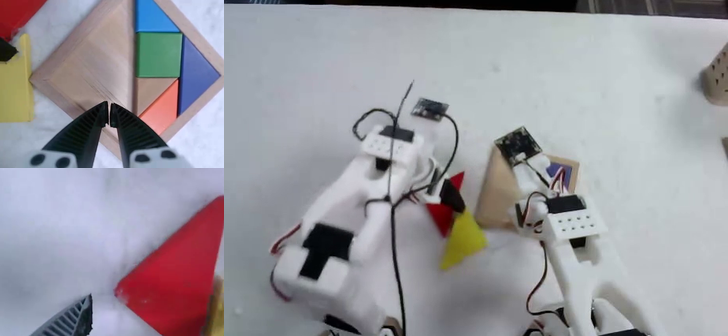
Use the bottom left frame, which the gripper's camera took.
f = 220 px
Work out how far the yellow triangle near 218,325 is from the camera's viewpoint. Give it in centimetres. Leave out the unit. 12.6
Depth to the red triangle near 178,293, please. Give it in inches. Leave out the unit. 4.5
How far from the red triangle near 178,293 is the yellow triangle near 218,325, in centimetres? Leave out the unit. 3.6
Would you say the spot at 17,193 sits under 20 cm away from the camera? yep
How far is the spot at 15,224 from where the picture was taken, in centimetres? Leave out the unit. 10.8
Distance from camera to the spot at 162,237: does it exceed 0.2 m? nope
